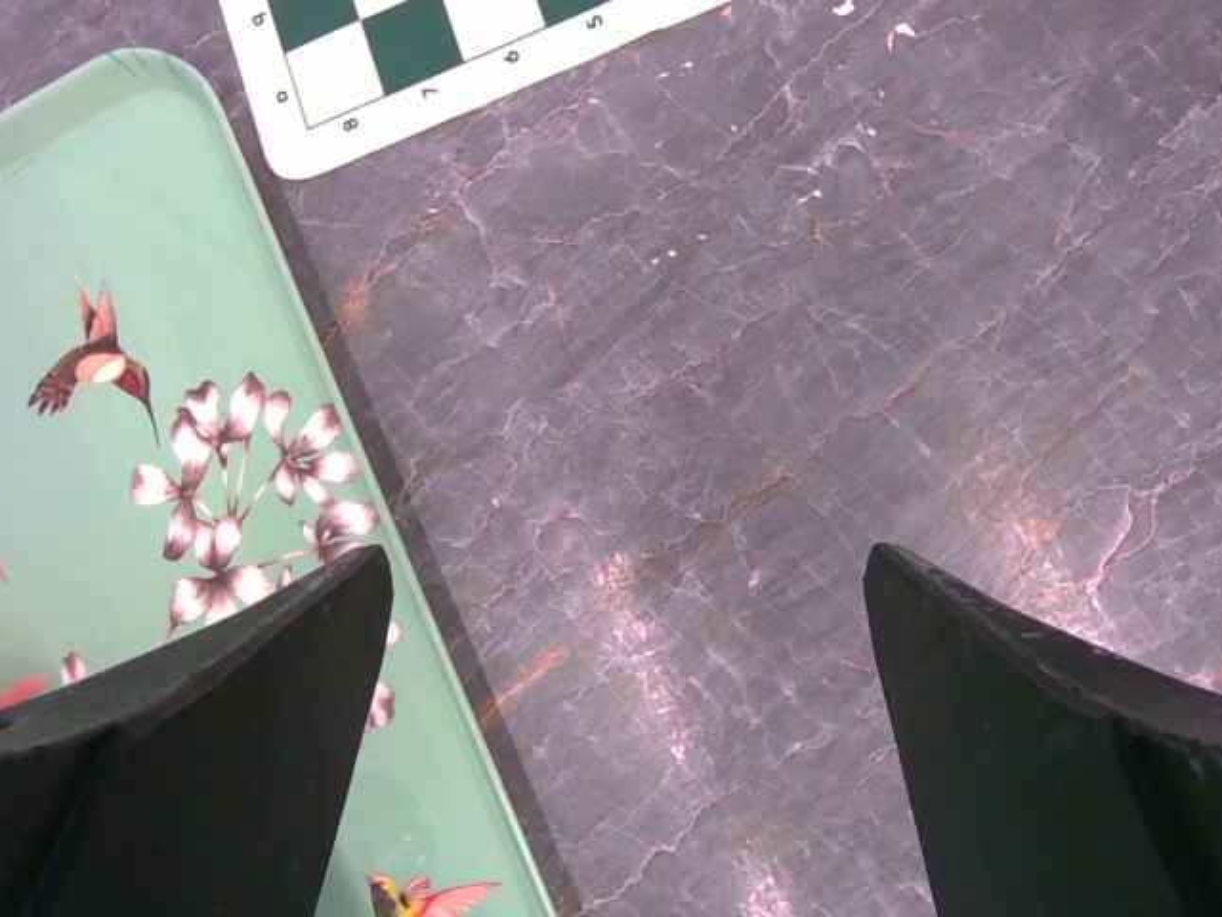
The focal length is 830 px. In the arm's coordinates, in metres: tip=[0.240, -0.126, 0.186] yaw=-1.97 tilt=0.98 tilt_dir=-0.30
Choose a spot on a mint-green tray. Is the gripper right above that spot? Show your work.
Mint-green tray: pixel (92, 190)
Where the gripper would land: (701, 551)
Gap right in the image ≈ -0.266 m
Gap up in the image ≈ 0.159 m
Image right, in the arm's axes = (cos(yaw), sin(yaw)) = (cos(-1.97), sin(-1.97)) = (-0.389, -0.921)
Image up, in the arm's axes = (-sin(yaw), cos(yaw)) = (0.921, -0.389)
Move = gap right * image right + gap up * image up = -0.266 * (-0.389, -0.921) + 0.159 * (0.921, -0.389) = (0.250, 0.183) m
Target = tip + move = (0.240, -0.126) + (0.250, 0.183) = (0.490, 0.057) m
Distance to move = sqrt(0.250^2 + 0.183^2) = 0.310 m
Lined up (within 0.02 m)? 0.310 >= 0.02, so no
